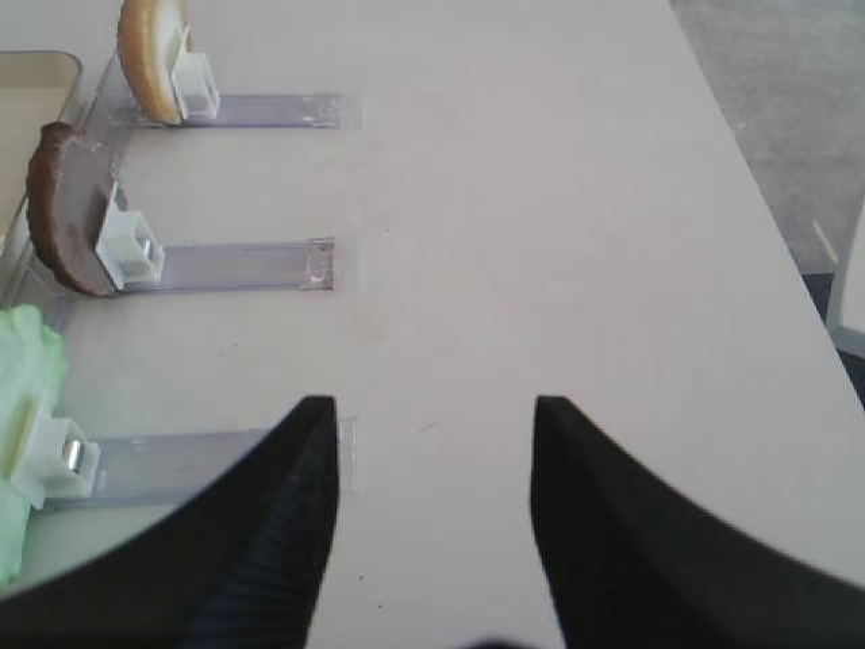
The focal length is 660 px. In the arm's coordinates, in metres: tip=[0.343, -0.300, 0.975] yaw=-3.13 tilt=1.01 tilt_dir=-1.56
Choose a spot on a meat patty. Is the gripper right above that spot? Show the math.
Meat patty: pixel (68, 208)
Going straight down, the gripper lands at: (426, 639)
Error right in the image ≈ -0.178 m
Error up in the image ≈ 0.178 m
Image right, in the arm's axes = (cos(yaw), sin(yaw)) = (cos(-3.13), sin(-3.13)) = (-1.000, -0.012)
Image up, in the arm's axes = (-sin(yaw), cos(yaw)) = (0.012, -1.000)
Move = error right · image right + error up · image up = -0.178 · (-1.000, -0.012) + 0.178 · (0.012, -1.000) = (0.180, -0.176) m
Goal = tip + move = (0.343, -0.300) + (0.180, -0.176) = (0.523, -0.476) m
Distance to move = √(0.180² + (-0.176)²) = 0.252 m
Lined up (within 0.02 m)? 0.252 ≥ 0.02, so no
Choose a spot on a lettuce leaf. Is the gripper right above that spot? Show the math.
Lettuce leaf: pixel (20, 421)
Going straight down, the gripper lands at: (426, 639)
Error right in the image ≈ -0.174 m
Error up in the image ≈ 0.075 m
Image right, in the arm's axes = (cos(yaw), sin(yaw)) = (cos(-3.13), sin(-3.13)) = (-1.000, -0.012)
Image up, in the arm's axes = (-sin(yaw), cos(yaw)) = (0.012, -1.000)
Move = error right · image right + error up · image up = -0.174 · (-1.000, -0.012) + 0.075 · (0.012, -1.000) = (0.175, -0.073) m
Goal = tip + move = (0.343, -0.300) + (0.175, -0.073) = (0.518, -0.373) m
Distance to move = √(0.175² + (-0.073)²) = 0.190 m
Lined up (within 0.02 m)? 0.190 ≥ 0.02, so no
